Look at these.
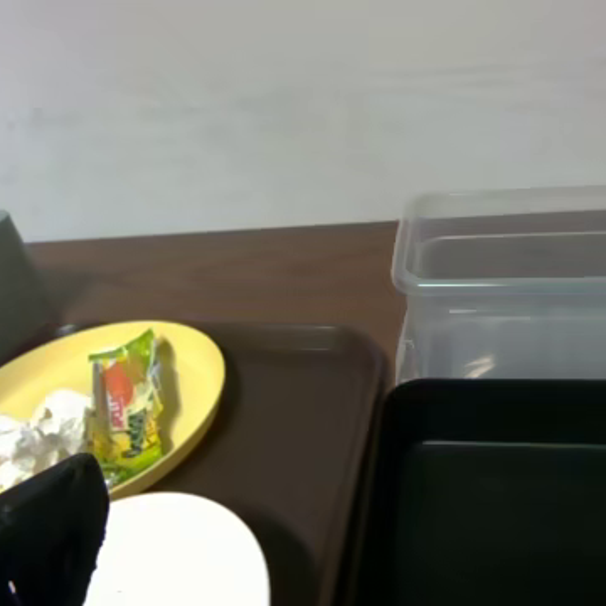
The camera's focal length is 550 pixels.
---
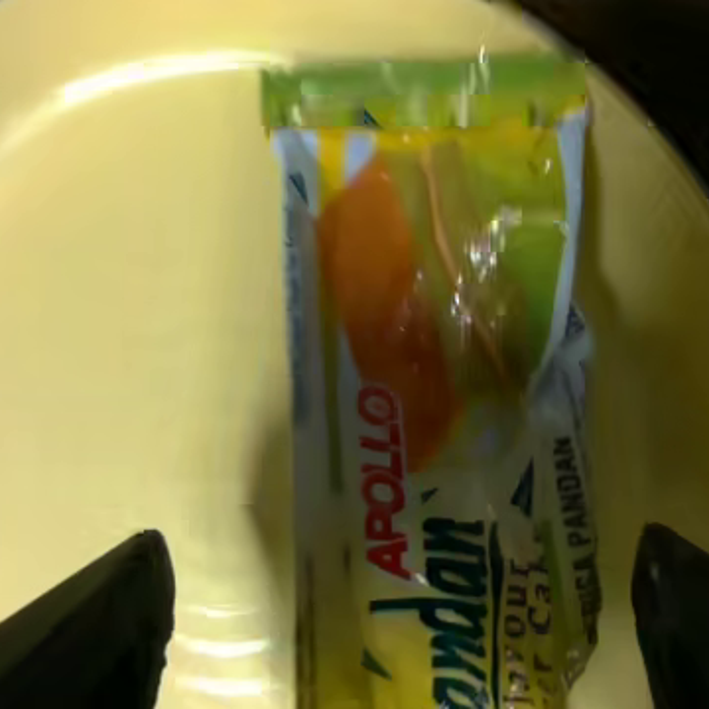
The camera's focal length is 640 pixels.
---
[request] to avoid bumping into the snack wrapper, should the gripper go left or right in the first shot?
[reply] right
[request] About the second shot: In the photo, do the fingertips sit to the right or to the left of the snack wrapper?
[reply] left
